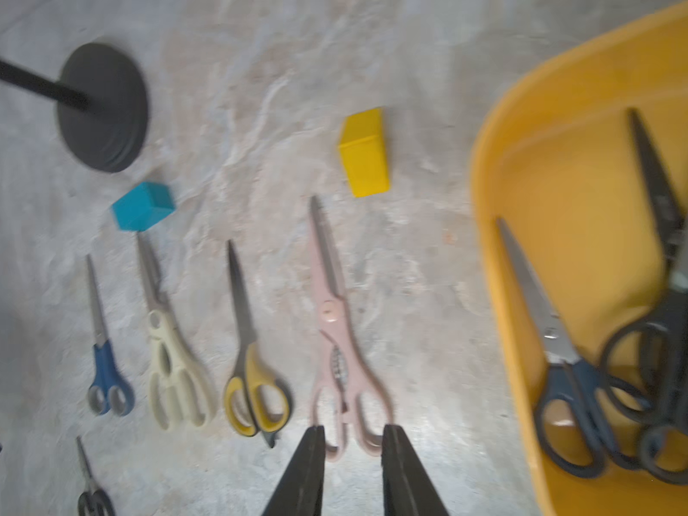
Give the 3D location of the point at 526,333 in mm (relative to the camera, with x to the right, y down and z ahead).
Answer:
(126, 48, 193)

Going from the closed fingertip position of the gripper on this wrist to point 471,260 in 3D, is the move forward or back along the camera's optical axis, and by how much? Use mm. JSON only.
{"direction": "forward", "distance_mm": 113}

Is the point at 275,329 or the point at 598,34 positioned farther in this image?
the point at 275,329

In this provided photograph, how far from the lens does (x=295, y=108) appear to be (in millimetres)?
251

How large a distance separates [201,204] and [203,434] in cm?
22.6

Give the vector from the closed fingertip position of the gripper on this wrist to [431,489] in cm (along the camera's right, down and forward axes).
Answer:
(1.5, -0.5, -3.0)

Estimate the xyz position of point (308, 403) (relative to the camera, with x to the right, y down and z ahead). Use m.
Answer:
(-0.032, 0.124, 0.263)

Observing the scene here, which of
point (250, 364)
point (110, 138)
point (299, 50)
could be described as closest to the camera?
point (299, 50)

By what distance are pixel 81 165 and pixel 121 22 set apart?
0.151 metres

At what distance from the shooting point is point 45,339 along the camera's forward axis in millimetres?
398

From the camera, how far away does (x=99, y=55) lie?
0.302 m

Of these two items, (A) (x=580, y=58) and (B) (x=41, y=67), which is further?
(B) (x=41, y=67)

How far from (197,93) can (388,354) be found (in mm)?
286

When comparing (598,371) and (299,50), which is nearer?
(598,371)

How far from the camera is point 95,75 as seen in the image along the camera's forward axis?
0.305m

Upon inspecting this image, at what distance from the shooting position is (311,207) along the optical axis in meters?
0.250

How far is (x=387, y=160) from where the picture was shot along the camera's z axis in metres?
0.225

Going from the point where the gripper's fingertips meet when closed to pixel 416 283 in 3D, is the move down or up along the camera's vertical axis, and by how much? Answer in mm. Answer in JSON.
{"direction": "up", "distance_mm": 35}

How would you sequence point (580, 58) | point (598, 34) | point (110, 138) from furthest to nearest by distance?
1. point (110, 138)
2. point (598, 34)
3. point (580, 58)

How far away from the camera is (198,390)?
30.9 centimetres

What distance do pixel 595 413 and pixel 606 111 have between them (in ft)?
0.577

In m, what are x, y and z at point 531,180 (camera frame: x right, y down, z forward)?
(0.125, -0.048, 0.189)

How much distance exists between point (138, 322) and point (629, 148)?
456mm

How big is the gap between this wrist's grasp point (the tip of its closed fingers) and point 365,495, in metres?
0.210

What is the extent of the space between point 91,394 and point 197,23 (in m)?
0.409

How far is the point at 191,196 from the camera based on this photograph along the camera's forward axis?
0.974 ft

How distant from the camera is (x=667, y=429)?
0.535ft
